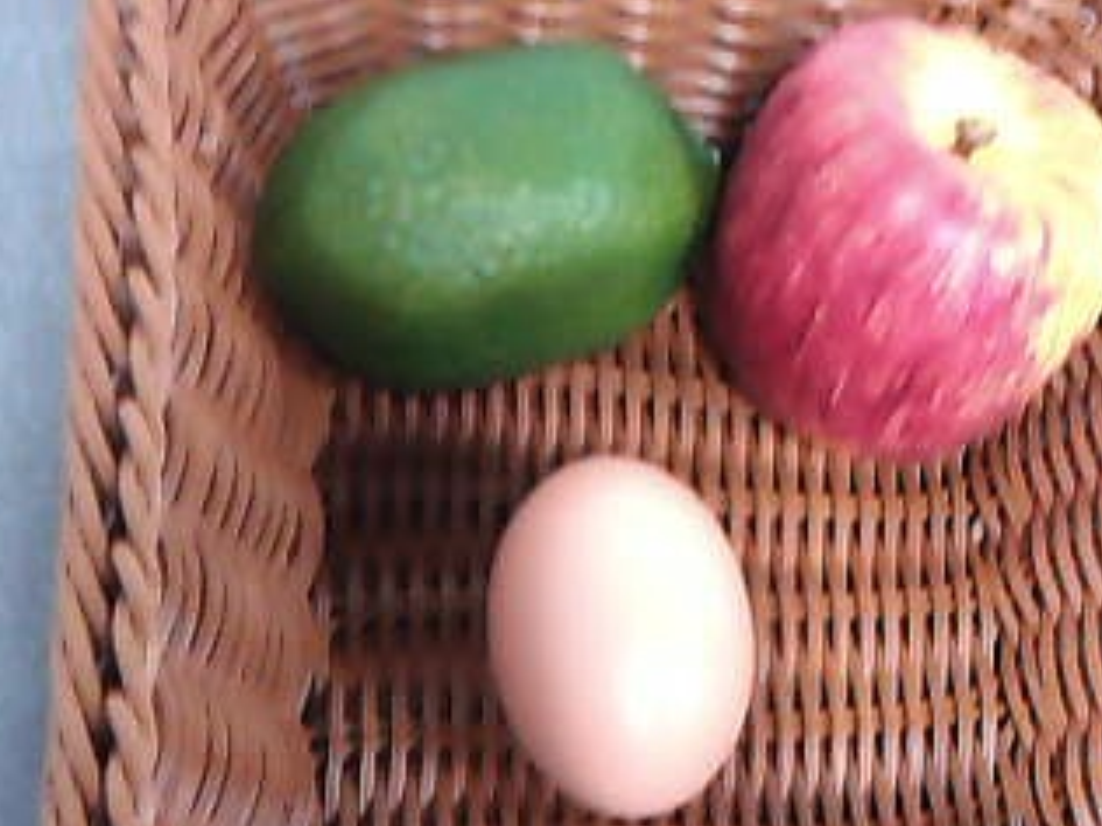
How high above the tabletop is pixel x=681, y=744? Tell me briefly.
It's 4.5 centimeters up.
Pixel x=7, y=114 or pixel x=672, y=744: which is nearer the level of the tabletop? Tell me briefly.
It's pixel x=7, y=114.
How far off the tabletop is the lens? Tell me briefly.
It's 27.7 centimeters up.
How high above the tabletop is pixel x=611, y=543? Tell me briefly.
Its height is 4.9 centimeters.
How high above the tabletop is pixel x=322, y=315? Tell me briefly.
It's 4.3 centimeters up.
